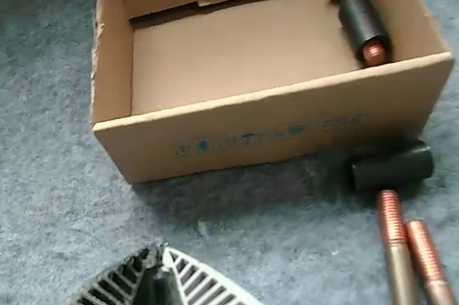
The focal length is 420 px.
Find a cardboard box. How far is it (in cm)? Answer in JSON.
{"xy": [250, 79], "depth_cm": 24.8}
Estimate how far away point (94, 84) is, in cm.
20.0
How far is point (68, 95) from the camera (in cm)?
28.2
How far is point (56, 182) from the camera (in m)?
0.249
